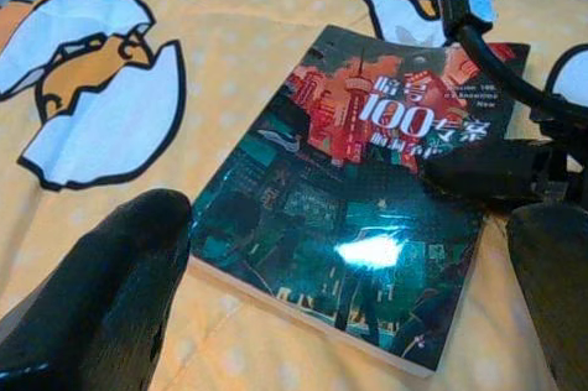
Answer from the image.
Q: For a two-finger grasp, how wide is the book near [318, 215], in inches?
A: 5.6 in
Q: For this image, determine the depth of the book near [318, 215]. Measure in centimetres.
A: 26.0 cm
